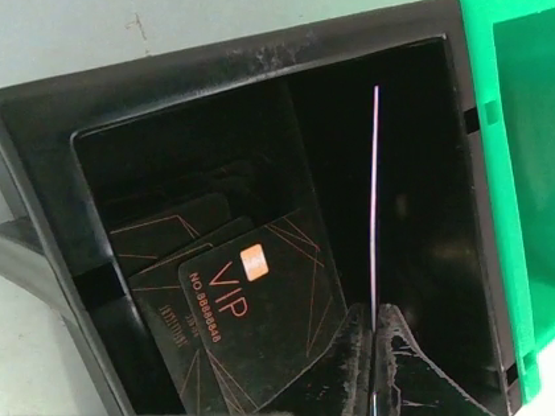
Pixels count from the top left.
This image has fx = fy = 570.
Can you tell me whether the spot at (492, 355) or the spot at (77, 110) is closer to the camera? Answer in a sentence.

Out of the spot at (492, 355) and the spot at (77, 110), closest to the camera is the spot at (77, 110).

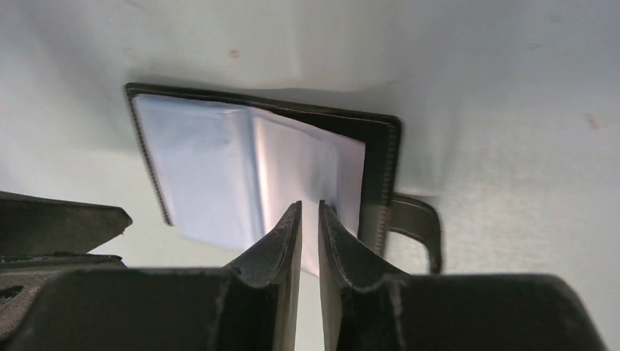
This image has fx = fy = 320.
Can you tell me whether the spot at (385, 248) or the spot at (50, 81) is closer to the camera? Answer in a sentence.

Out of the spot at (385, 248) and the spot at (50, 81), closest to the camera is the spot at (385, 248).

